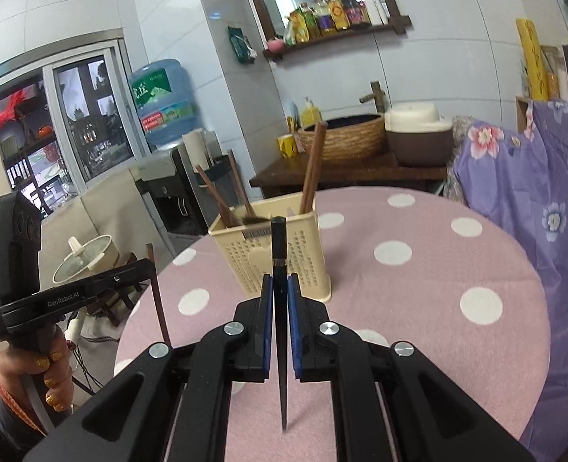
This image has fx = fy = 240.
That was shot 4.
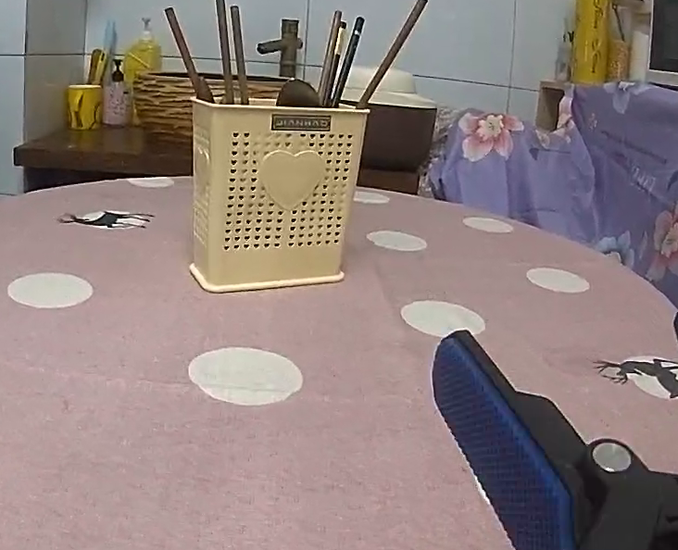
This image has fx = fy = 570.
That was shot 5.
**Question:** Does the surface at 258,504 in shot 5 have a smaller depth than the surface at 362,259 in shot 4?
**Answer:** Yes

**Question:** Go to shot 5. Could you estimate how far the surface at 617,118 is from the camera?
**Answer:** 115.0 centimeters

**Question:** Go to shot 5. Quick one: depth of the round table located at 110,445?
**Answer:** 26.3 centimeters

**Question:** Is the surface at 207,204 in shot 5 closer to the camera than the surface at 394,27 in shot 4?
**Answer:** Yes

